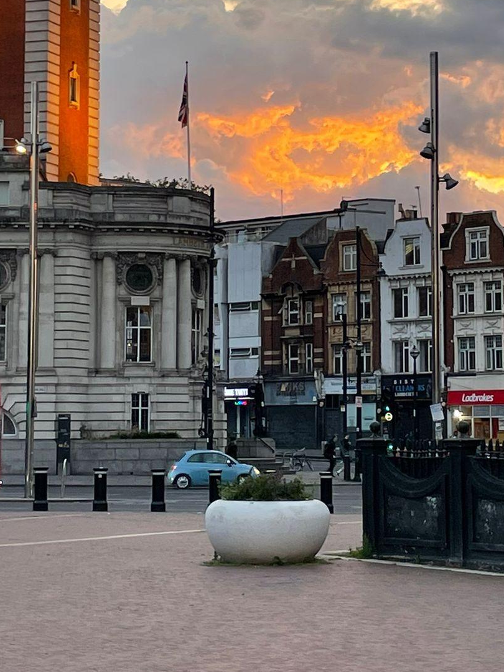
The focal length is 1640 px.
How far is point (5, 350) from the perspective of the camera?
76.4 m

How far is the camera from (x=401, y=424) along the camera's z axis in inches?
2957

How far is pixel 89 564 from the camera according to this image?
22166 mm

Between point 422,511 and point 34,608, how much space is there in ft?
22.3

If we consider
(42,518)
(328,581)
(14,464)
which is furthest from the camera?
(14,464)

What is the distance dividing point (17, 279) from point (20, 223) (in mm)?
2594

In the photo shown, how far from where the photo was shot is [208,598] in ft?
57.9

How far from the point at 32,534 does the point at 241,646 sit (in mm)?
16073

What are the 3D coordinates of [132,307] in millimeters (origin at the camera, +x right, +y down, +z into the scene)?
(-5698, -1362, 78993)

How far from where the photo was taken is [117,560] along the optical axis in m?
22.8

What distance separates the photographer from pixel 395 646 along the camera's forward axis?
1417 cm

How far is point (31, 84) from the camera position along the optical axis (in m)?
78.6

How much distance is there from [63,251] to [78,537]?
49.4 m

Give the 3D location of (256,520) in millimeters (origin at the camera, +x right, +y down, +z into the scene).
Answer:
(55, 2360, 21299)

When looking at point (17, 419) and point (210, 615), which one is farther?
point (17, 419)

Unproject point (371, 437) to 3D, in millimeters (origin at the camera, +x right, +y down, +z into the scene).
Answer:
(1738, 1472, 23944)

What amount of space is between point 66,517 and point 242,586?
1811 cm

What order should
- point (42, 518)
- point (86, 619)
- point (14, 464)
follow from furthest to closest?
point (14, 464) → point (42, 518) → point (86, 619)

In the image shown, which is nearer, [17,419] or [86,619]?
[86,619]

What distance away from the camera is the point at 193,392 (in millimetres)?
79410

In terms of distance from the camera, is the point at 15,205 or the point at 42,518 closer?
the point at 42,518

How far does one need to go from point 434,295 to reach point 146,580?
25.2 metres

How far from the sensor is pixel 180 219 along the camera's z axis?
7934cm
